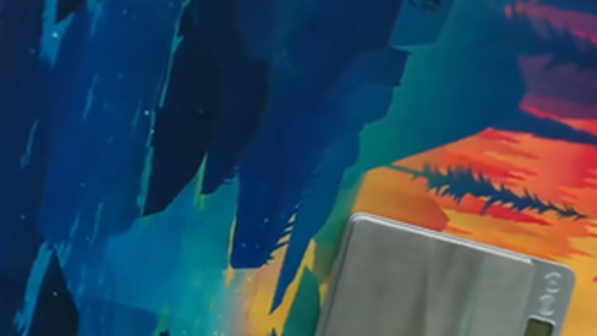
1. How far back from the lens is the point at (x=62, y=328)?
~15.2 inches
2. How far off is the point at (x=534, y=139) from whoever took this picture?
~15.7 inches
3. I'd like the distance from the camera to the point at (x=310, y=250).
~15.5 inches
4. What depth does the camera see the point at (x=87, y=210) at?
~15.2 inches
